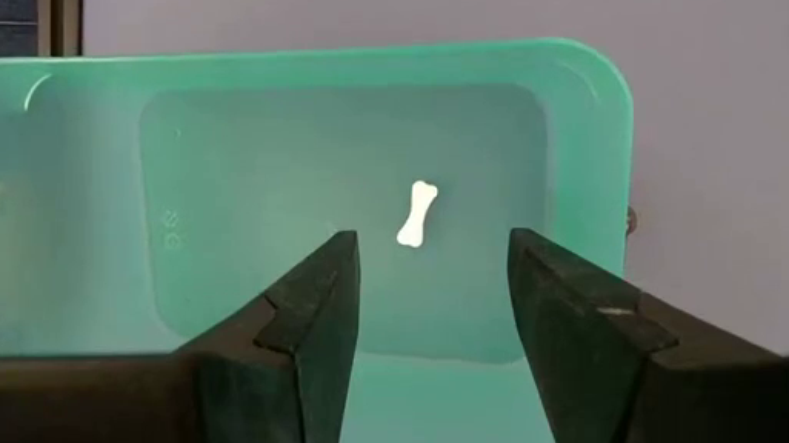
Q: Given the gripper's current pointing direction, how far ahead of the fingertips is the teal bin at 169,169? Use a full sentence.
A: Measured along the approach axis, the fingertips are short of the teal bin at 169,169 by 10.5 cm.
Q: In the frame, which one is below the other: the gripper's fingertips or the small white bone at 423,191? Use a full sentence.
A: In the frame, the gripper's fingertips are below the small white bone at 423,191.
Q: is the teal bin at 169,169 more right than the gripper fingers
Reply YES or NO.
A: NO
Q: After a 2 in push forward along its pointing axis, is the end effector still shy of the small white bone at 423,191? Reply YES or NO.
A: YES
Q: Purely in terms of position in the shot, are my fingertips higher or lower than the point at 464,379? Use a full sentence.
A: The fingertips are higher in the shot.
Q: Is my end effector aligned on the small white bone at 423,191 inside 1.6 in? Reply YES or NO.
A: YES
